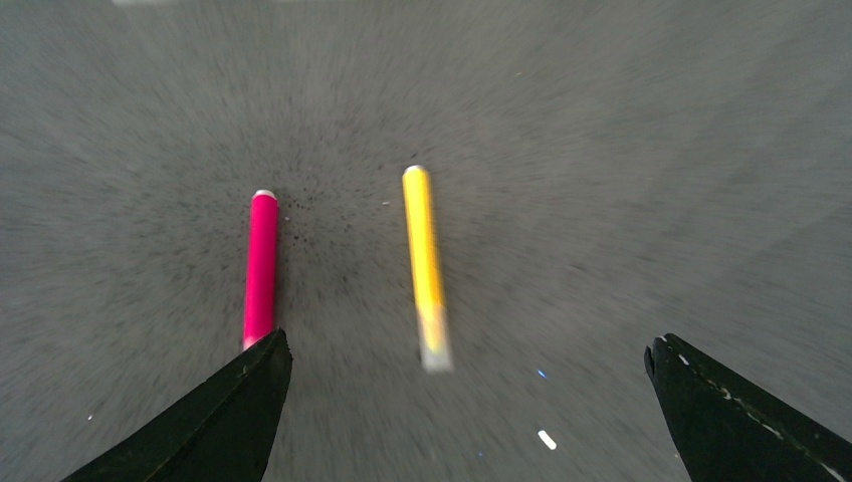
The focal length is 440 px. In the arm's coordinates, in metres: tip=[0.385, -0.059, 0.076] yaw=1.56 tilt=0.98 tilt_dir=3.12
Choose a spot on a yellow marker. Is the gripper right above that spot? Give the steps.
Yellow marker: pixel (426, 251)
Going straight down, the gripper lands at: (437, 418)
Error right in the picture ≈ -0.007 m
Error up in the picture ≈ 0.098 m
Picture right, in the arm's axes = (cos(yaw), sin(yaw)) = (cos(1.56), sin(1.56)) = (0.011, 1.000)
Picture up, in the arm's axes = (-sin(yaw), cos(yaw)) = (-1.000, 0.011)
Move = error right × picture right + error up × picture up = -0.007 × (0.011, 1.000) + 0.098 × (-1.000, 0.011) = (-0.098, -0.006) m
Goal = tip + move = (0.385, -0.059) + (-0.098, -0.006) = (0.287, -0.065) m
Distance to move = √((-0.098)² + (-0.006)²) = 0.098 m
Lined up (within 0.02 m)? 0.098 ≥ 0.02, so no
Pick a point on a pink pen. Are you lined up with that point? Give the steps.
Pink pen: pixel (262, 266)
Going straight down, the gripper lands at: (437, 418)
Error right in the picture ≈ -0.107 m
Error up in the picture ≈ 0.085 m
Picture right, in the arm's axes = (cos(yaw), sin(yaw)) = (cos(1.56), sin(1.56)) = (0.011, 1.000)
Picture up, in the arm's axes = (-sin(yaw), cos(yaw)) = (-1.000, 0.011)
Move = error right × picture right + error up × picture up = -0.107 × (0.011, 1.000) + 0.085 × (-1.000, 0.011) = (-0.086, -0.106) m
Goal = tip + move = (0.385, -0.059) + (-0.086, -0.106) = (0.299, -0.165) m
Distance to move = √((-0.086)² + (-0.106)²) = 0.136 m
Lined up (within 0.02 m)? 0.136 ≥ 0.02, so no
